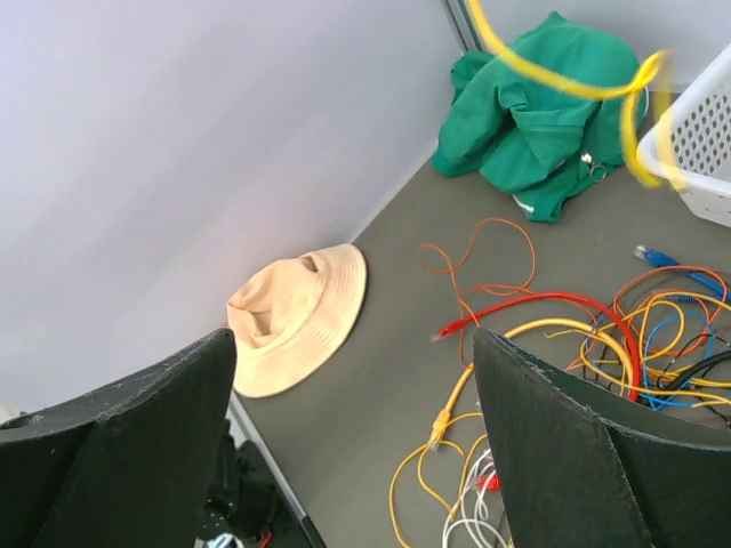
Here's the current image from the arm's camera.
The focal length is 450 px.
The distance from the camera to the spot at pixel column 707, row 72 is 43.6 centimetres.
distance from the spot at pixel column 106, row 228 to the spot at pixel column 596, row 190 is roughly 65.0 centimetres
The camera sees the spot at pixel column 191, row 130 at a depth of 62.2 centimetres.
Of the spot at pixel column 416, row 444 and the spot at pixel column 106, row 228, the more remote from the camera is the spot at pixel column 106, row 228.
